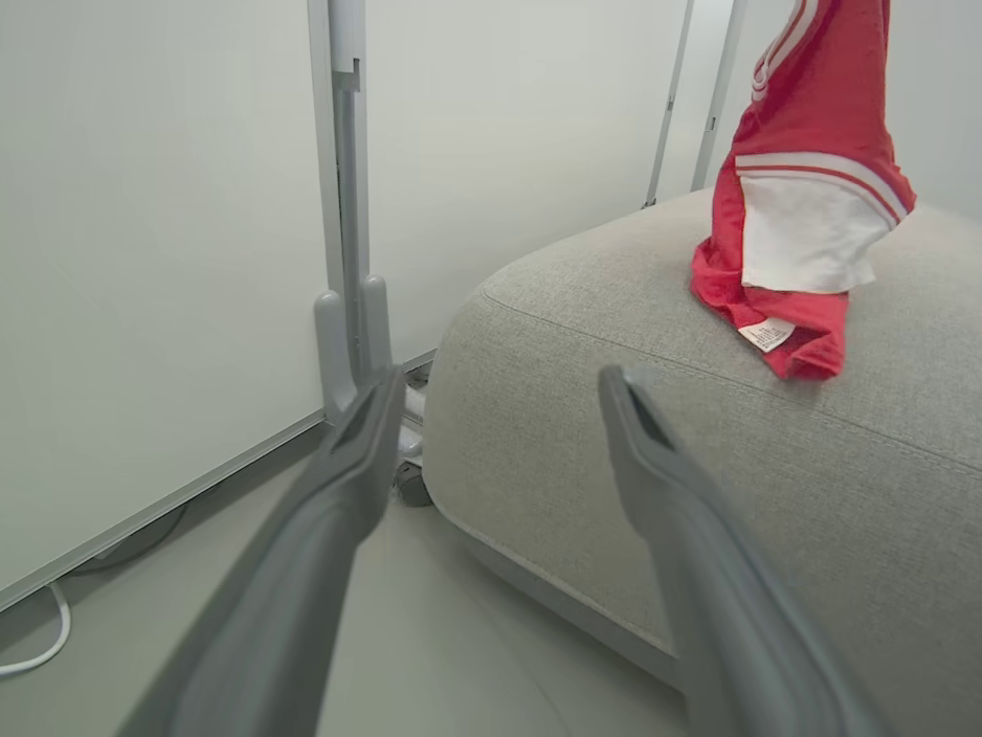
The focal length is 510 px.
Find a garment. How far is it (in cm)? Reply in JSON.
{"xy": [816, 196], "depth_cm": 35.0}
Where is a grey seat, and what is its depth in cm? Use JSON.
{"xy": [960, 482], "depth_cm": 26.5}
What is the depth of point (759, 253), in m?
0.377
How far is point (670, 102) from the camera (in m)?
1.381
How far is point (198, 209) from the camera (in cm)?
46.8
